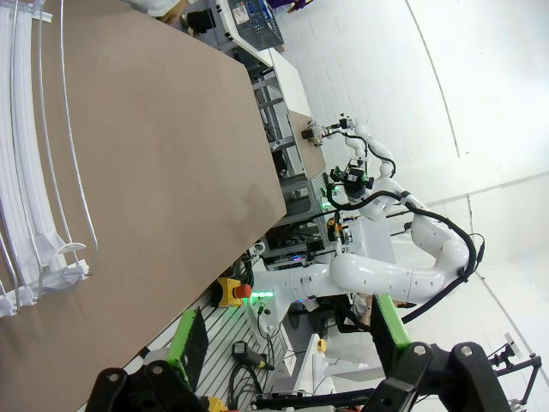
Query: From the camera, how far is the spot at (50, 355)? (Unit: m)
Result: Its depth is about 0.249 m.
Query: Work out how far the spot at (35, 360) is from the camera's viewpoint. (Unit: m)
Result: The spot at (35, 360) sits about 0.229 m away.
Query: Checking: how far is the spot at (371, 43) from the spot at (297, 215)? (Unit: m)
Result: Best guess: 2.369 m.
